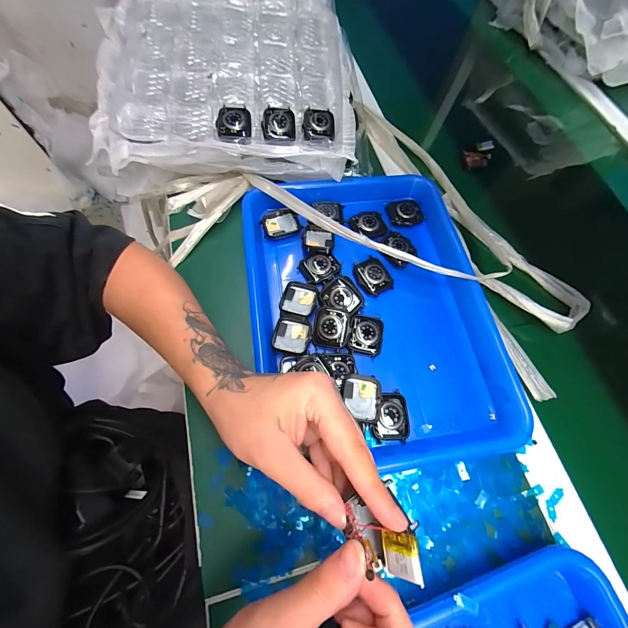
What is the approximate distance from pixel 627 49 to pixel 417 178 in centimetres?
45.7

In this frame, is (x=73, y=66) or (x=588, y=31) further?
(x=73, y=66)

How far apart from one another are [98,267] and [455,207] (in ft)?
1.397

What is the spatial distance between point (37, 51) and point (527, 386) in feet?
5.674

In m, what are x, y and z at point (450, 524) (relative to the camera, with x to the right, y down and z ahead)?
(0.121, 0.187, 0.267)

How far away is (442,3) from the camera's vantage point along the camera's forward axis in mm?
705

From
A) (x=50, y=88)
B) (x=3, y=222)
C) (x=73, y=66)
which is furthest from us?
(x=73, y=66)

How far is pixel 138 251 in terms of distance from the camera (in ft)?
0.984

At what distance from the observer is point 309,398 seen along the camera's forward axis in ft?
0.597

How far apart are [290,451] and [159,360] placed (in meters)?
0.795

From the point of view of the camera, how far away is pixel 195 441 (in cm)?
28.1

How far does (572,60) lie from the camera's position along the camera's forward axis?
0.545 meters

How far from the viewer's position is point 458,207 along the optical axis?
40.3 cm

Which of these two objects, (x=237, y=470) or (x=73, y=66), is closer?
(x=237, y=470)

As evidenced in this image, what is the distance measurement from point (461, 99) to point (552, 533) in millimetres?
974

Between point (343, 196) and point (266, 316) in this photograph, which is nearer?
point (266, 316)

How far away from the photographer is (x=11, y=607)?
7.85 inches

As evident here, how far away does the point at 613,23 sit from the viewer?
47.2 centimetres

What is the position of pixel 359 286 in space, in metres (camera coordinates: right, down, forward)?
(0.052, -0.031, 0.344)

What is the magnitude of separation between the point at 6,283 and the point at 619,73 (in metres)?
0.886

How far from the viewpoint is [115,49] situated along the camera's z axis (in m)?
0.398

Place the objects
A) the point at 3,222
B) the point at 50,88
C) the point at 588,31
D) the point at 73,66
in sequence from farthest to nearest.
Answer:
the point at 73,66 > the point at 50,88 > the point at 588,31 > the point at 3,222

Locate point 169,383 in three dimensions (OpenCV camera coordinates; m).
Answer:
(-0.413, 0.198, 0.854)
